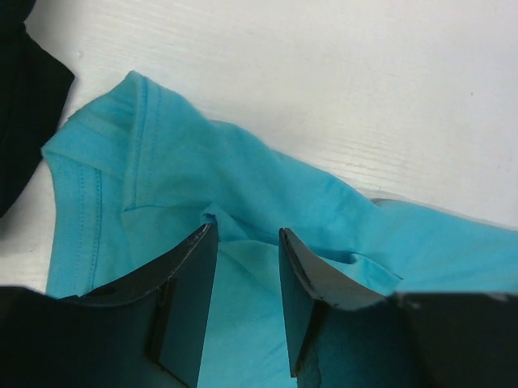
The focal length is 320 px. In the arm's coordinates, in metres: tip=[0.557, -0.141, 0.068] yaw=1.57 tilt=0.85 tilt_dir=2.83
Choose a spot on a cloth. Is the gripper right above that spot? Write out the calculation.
Cloth: pixel (144, 170)
Going straight down, the gripper lands at: (229, 222)
Error right in the image: about -0.045 m
Error up in the image: about 0.030 m
Image right, in the arm's axes = (cos(yaw), sin(yaw)) = (cos(1.57), sin(1.57)) = (0.001, 1.000)
Image up, in the arm's axes = (-sin(yaw), cos(yaw)) = (-1.000, 0.001)
Move = error right * image right + error up * image up = -0.045 * (0.001, 1.000) + 0.030 * (-1.000, 0.001) = (-0.030, -0.045) m
New position = tip + move = (0.557, -0.141) + (-0.030, -0.045) = (0.527, -0.186) m
Distance to move = sqrt((-0.030)^2 + (-0.045)^2) = 0.054 m
Lined up (within 0.02 m)? 0.054 >= 0.02, so no
